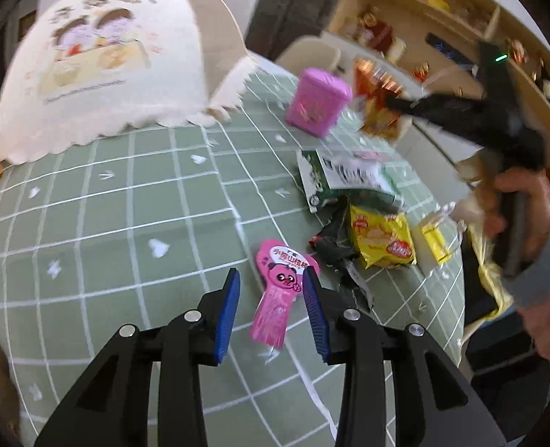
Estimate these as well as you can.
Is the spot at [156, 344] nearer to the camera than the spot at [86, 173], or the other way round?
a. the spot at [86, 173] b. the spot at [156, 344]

b

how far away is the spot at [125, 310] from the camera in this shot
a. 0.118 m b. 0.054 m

a

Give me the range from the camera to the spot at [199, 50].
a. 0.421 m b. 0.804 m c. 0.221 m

c

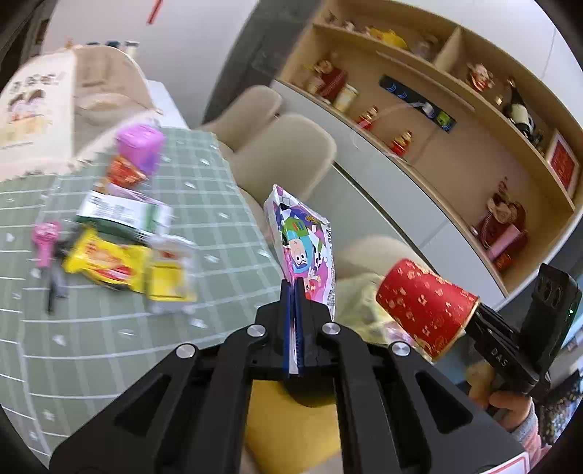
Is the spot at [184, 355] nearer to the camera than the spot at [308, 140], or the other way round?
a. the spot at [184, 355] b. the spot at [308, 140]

a

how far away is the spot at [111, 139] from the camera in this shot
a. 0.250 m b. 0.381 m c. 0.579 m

b

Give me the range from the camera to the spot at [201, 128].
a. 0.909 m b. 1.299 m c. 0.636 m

b

